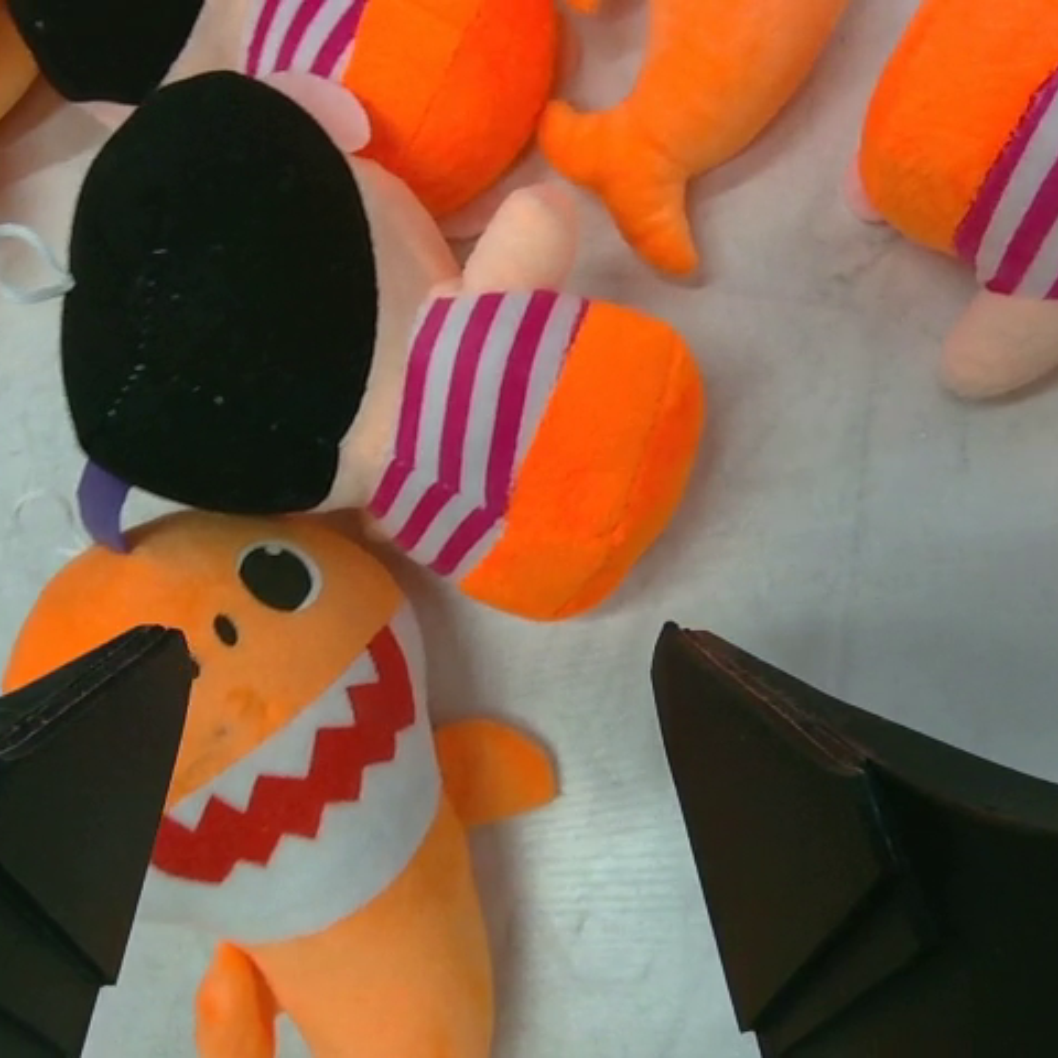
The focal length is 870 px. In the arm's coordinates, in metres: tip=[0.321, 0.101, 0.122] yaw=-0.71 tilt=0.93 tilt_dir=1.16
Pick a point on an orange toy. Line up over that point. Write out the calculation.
Orange toy: pixel (320, 810)
Where the gripper would land: (513, 604)
Error right in the image ≈ -0.045 m
Error up in the image ≈ -0.052 m
Image right, in the arm's axes = (cos(yaw), sin(yaw)) = (cos(-0.71), sin(-0.71)) = (0.758, -0.652)
Image up, in the arm's axes = (-sin(yaw), cos(yaw)) = (0.652, 0.758)
Move = error right × image right + error up × image up = -0.045 × (0.758, -0.652) + (-0.052) × (0.652, 0.758) = (-0.068, -0.010) m
Goal = tip + move = (0.321, 0.101) + (-0.068, -0.010) = (0.253, 0.091) m
Length of the move = √((-0.068)² + (-0.010)²) = 0.069 m
Already lined up (within 0.02 m)? 0.069 ≥ 0.02, so no
